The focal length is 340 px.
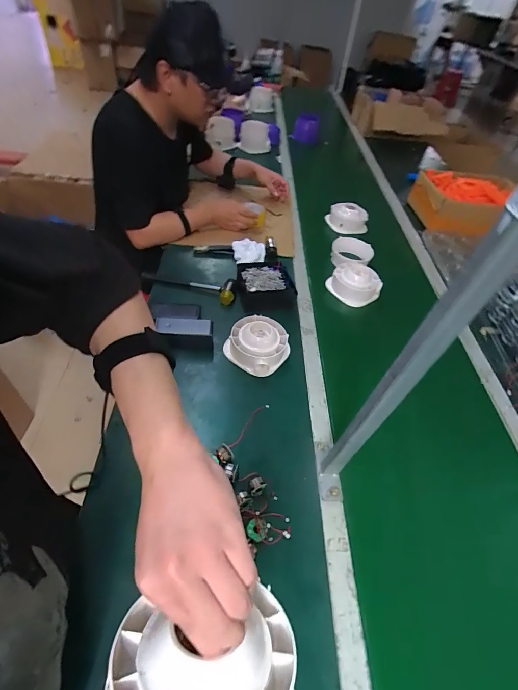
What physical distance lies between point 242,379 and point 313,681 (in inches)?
19.44

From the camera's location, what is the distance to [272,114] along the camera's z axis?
1908mm

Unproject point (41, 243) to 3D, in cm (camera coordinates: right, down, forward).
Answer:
(-19.4, -9.0, 30.6)

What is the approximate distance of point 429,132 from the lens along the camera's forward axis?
1716 millimetres

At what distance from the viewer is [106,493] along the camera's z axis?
54.9 cm

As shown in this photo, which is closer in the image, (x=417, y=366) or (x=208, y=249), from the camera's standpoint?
(x=417, y=366)

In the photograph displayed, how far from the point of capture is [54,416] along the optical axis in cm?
142.2

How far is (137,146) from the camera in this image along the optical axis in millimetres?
1051

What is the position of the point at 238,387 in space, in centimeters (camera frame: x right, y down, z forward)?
(-4.5, 9.4, 75.9)

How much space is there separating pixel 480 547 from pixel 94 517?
2.289ft

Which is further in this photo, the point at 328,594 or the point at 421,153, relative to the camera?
the point at 421,153

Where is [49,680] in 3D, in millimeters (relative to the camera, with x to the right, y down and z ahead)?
(-195, 312, 319)

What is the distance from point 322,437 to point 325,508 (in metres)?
0.13

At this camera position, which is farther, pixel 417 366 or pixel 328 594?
pixel 328 594

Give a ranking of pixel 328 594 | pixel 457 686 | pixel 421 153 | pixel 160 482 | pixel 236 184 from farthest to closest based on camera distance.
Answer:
pixel 421 153, pixel 236 184, pixel 457 686, pixel 328 594, pixel 160 482

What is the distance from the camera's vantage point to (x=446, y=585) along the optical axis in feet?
2.14

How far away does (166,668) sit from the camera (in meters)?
0.23

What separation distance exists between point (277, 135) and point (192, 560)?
1.76 metres

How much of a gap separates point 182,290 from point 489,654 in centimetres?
95.5

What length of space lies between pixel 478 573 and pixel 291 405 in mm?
460

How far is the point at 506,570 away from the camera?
626 millimetres

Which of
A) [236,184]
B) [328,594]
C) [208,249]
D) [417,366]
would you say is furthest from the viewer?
[236,184]

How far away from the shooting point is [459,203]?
1.20 metres
